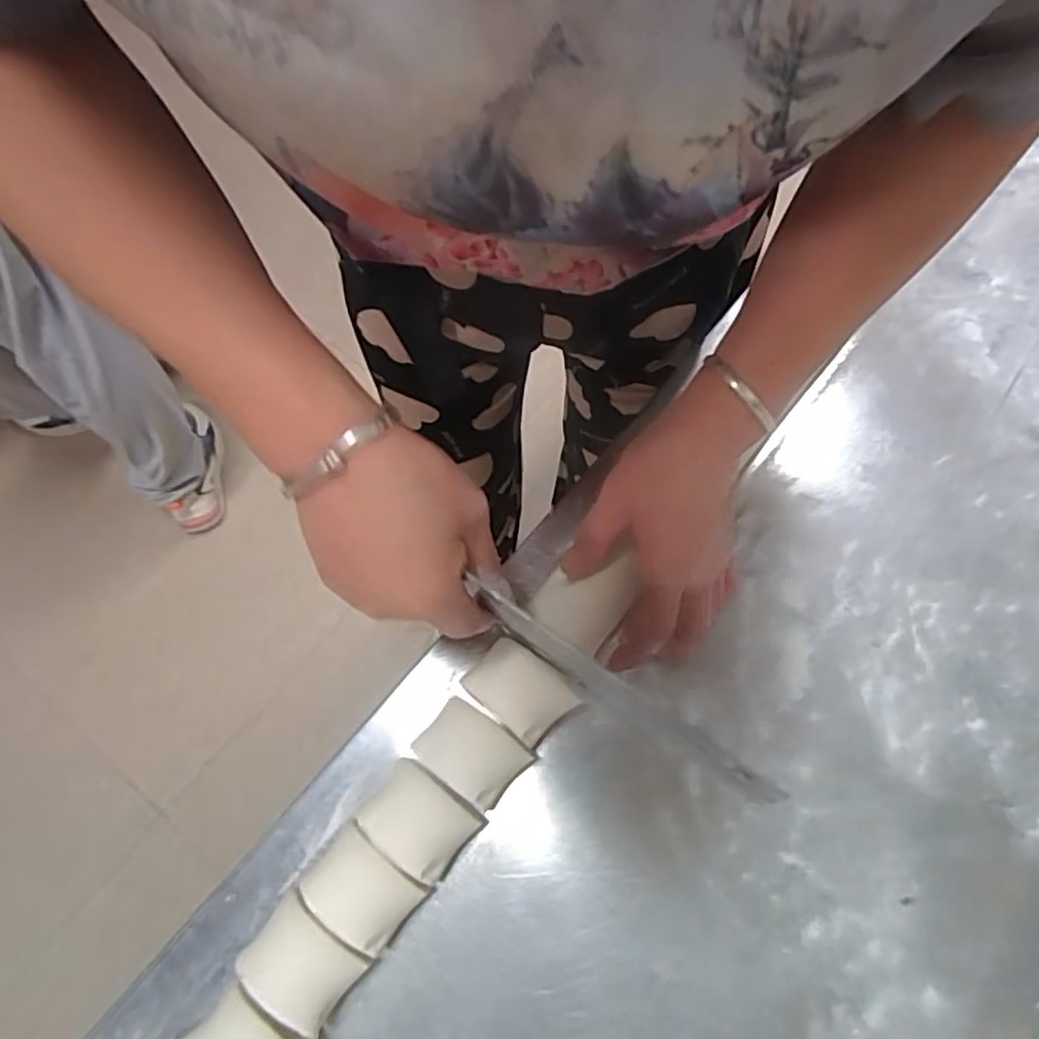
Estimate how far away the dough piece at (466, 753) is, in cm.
36.3
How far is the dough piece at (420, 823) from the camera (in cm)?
35.2
